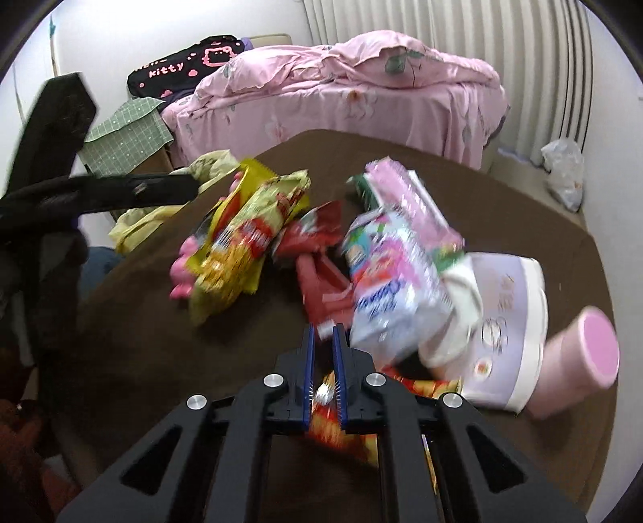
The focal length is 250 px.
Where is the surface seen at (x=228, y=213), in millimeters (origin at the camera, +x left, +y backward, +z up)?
(75, -186, 45)

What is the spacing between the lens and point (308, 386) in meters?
0.08

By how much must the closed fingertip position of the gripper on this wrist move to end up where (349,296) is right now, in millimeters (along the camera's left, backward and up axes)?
(-15, -16, 21)

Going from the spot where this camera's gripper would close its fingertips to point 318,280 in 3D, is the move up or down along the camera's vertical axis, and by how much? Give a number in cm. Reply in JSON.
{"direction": "up", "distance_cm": 3.0}

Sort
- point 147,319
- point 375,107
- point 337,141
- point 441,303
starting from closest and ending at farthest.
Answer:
1. point 441,303
2. point 147,319
3. point 337,141
4. point 375,107

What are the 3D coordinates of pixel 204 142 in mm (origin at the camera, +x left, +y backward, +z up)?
(582, -1018, 633)

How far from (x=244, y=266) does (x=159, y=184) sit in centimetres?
7.7

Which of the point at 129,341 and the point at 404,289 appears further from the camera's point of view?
the point at 129,341

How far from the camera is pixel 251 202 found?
18.8 centimetres

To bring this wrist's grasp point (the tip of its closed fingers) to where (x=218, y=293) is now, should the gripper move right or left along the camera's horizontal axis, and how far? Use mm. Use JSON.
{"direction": "left", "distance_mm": 67}

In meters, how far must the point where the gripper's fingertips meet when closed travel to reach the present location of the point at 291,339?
0.04

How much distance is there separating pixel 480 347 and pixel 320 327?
0.09m

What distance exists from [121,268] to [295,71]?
2.157ft

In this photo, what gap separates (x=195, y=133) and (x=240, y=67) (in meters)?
0.66

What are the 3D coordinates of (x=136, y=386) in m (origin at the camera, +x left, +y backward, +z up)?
(0.137, -0.131, -0.087)

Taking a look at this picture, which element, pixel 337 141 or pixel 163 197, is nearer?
pixel 163 197

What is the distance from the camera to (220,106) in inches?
29.22

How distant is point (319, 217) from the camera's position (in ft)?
0.61

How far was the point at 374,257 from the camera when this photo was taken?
146mm

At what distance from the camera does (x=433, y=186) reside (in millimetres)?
266

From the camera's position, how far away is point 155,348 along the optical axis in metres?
0.15

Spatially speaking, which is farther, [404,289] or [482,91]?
[482,91]

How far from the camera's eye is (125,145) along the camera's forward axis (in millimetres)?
1068

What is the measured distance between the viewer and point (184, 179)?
0.412 feet

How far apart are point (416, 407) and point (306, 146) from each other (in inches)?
15.17

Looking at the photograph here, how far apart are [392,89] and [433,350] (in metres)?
0.48

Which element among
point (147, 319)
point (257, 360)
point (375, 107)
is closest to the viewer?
point (257, 360)
